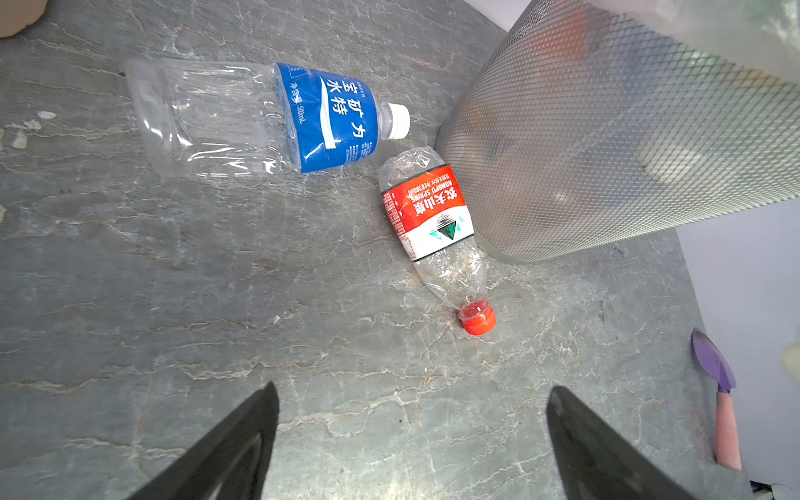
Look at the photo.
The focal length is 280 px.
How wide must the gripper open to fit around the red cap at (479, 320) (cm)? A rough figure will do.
My estimate is 3 cm.
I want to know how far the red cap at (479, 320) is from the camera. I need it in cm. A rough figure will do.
26 cm.
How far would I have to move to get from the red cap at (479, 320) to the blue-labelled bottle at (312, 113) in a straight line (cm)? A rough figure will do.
Roughly 22 cm in a straight line.
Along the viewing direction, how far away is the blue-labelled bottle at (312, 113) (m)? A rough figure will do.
Close to 0.22 m.
